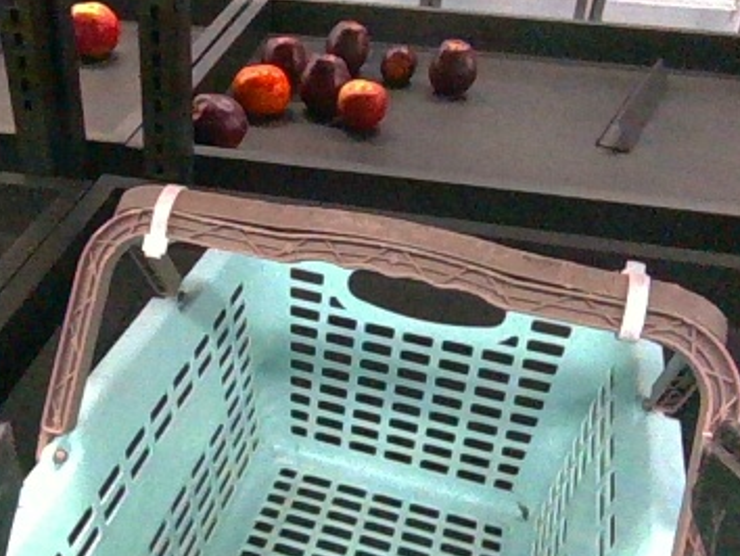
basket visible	YES.
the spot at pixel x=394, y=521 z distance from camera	61.1 centimetres.
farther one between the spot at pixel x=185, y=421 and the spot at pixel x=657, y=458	The spot at pixel x=185, y=421.
